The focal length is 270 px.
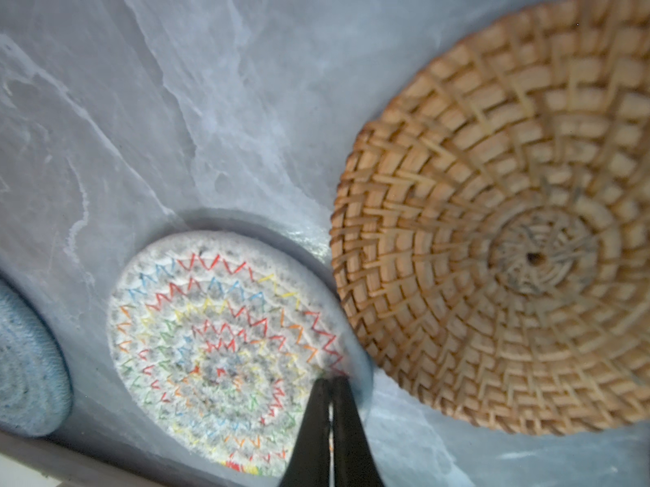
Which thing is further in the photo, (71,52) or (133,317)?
(133,317)

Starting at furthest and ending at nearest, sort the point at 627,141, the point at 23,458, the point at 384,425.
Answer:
the point at 23,458 → the point at 384,425 → the point at 627,141

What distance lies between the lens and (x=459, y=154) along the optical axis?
0.065 meters

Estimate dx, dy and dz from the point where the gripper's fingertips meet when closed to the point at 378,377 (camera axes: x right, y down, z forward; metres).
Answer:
(0.016, -0.003, 0.002)

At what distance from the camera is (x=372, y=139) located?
69mm

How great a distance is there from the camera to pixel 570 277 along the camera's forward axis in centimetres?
6.7

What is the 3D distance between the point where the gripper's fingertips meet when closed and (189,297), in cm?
5.8

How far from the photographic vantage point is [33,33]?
8.9cm

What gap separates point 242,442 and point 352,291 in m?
0.084

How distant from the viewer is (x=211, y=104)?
0.266 ft

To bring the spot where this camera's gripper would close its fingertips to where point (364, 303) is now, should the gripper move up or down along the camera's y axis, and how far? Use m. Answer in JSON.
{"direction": "up", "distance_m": 0.031}

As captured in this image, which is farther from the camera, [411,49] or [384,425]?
[384,425]

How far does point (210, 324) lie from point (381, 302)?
61 millimetres

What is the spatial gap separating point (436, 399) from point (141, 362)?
0.113 metres

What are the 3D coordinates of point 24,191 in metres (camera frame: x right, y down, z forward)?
(-0.117, -0.019, 0.112)

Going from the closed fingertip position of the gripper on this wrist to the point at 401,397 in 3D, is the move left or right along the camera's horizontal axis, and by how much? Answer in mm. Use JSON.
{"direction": "right", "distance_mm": 25}

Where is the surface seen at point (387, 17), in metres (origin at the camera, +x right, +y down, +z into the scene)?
(0.015, -0.050, 0.063)

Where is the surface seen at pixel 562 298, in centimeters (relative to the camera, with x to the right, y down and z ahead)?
(6.1, 1.3, 6.9)

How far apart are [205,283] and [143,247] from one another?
0.107 ft

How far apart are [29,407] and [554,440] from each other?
0.811ft

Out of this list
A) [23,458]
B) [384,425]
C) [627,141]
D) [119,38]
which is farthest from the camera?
[23,458]

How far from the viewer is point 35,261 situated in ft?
0.408

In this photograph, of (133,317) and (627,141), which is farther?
(133,317)

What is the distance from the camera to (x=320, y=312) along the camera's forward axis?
0.087 m

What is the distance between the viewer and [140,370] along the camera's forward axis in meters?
0.117

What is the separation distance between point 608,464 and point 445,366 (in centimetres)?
6.3

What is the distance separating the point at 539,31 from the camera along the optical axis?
0.054 metres
